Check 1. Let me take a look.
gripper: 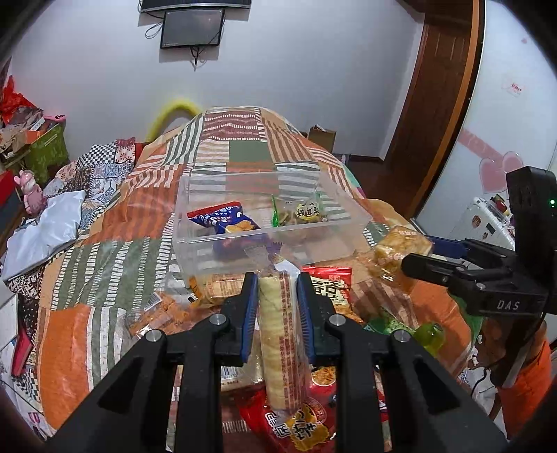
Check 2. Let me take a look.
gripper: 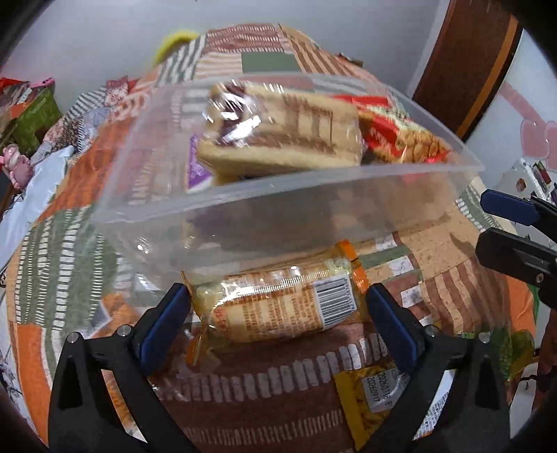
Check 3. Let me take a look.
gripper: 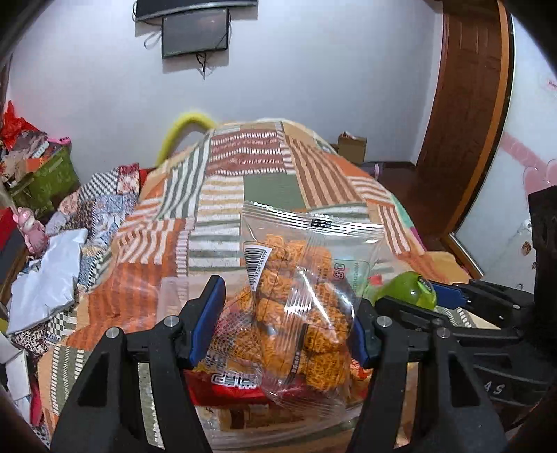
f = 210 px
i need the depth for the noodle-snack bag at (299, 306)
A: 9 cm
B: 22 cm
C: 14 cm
A
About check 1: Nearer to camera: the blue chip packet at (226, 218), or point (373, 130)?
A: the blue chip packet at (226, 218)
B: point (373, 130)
A
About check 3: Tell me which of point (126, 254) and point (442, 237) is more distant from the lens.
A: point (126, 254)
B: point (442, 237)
B
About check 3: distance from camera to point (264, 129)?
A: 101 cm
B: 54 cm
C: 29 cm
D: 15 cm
B
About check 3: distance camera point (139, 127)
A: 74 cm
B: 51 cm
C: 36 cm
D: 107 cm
D
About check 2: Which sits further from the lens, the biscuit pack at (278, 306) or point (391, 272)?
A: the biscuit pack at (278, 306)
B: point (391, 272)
B
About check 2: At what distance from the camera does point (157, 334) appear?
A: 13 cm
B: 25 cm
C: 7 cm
C
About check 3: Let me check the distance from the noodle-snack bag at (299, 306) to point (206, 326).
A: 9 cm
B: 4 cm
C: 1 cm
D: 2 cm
B
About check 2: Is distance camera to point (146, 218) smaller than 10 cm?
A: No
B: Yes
B
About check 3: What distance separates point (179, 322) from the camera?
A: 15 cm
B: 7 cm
B
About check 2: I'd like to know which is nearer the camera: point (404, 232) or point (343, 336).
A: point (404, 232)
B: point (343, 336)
B
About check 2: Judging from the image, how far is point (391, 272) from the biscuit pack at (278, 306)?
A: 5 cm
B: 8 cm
B
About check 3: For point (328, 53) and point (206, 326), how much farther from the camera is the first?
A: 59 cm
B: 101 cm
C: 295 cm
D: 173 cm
B
